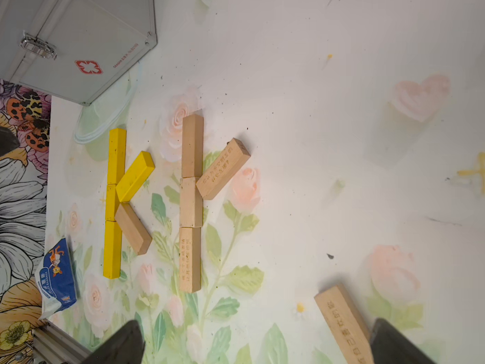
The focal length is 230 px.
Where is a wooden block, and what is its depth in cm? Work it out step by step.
Position in the image: (234, 155)
Opposite edges: (201, 195), (243, 144)
Span in the image = √((243 − 201)² + (195 − 144)²) = 66 px
True span ≈ 7.8 cm
Depth = focal length × true span ÷ span in the image = 230 × 7.8 ÷ 66 = 27.2 cm
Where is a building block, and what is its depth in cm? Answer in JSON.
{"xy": [141, 168], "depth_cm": 36.0}
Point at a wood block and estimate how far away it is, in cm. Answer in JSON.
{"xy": [134, 230], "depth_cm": 36.3}
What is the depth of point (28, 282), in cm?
63.1
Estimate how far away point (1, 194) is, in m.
0.599
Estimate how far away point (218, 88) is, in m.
0.299
